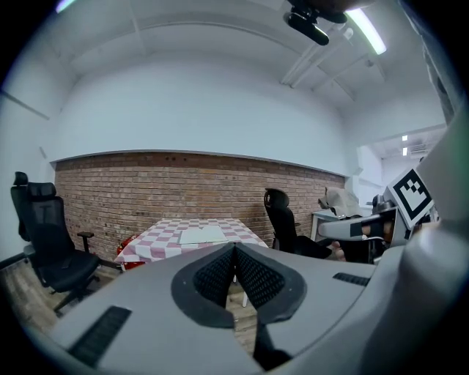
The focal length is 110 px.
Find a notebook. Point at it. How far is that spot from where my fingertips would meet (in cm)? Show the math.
Where the fingertips would meet: at (241, 239), depth ≈ 11.0 cm
Notebook: at (210, 234), depth ≈ 73.2 cm
Ahead = object depth - fingertip depth = 73.2 - 11.0 = 62.2 cm
Right of the fingertips ≈ -16.7 cm
Down from the fingertips ≈ 26.4 cm
Distance = √(ahead² + right² + down²) = √(62.2² + (-16.7)² + 26.4²) = 69.6 cm
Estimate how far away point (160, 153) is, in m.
1.011
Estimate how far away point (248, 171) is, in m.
1.254
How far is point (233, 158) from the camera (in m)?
1.208
